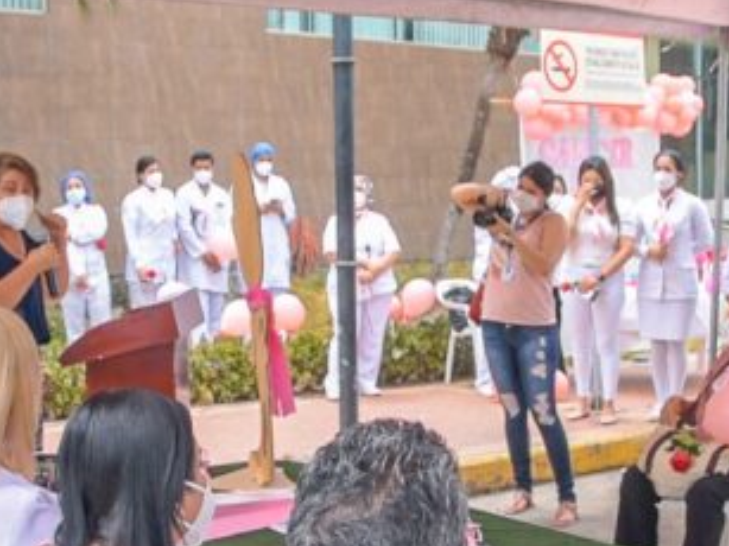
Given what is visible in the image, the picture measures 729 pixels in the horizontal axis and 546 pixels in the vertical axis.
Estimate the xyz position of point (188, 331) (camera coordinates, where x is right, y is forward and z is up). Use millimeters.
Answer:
(-501, 3740, -167)

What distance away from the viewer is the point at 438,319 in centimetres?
1106

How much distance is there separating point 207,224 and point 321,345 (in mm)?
1507

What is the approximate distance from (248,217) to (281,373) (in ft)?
2.15

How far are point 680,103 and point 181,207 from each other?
4.50m

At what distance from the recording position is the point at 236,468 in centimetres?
435

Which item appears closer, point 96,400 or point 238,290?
point 96,400

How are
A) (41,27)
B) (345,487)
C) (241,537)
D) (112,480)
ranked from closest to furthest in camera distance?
(345,487) < (112,480) < (241,537) < (41,27)

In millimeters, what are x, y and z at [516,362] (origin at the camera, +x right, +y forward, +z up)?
(683, 5877, -402)

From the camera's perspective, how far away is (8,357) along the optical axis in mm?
2714

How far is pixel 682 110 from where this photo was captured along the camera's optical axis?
11727mm

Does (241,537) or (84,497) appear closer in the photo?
(84,497)

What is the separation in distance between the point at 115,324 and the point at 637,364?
28.2 feet

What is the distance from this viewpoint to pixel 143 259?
11099 mm

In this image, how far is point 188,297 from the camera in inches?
143

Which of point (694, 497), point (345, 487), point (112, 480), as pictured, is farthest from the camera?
point (694, 497)

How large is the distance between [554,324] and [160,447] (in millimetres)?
3887

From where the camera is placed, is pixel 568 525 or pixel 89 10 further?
pixel 89 10

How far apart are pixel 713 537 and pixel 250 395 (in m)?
5.68

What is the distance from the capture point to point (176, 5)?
1454 cm

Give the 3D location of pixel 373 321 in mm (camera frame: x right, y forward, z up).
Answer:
(69, 9511, -356)

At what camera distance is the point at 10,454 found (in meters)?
2.70

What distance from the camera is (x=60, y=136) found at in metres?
13.9
